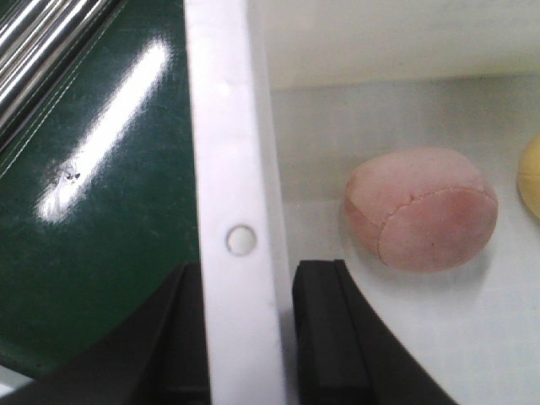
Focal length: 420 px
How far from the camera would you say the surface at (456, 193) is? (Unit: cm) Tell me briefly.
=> Looks like 23.6 cm.
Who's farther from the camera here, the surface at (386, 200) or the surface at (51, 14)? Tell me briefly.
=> The surface at (51, 14) is deeper.
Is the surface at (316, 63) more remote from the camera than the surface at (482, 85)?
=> Nope.
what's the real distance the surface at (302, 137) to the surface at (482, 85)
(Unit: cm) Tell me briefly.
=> I'd say 15.6 cm.
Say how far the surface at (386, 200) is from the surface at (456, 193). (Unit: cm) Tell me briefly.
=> Roughly 3.9 cm in a straight line.
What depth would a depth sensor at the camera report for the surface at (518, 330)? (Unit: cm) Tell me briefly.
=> The camera is 28.9 cm from the surface at (518, 330).
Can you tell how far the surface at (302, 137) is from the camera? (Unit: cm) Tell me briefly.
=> Depth: 31.2 cm.
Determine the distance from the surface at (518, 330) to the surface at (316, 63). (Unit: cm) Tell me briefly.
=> roughly 23.0 cm
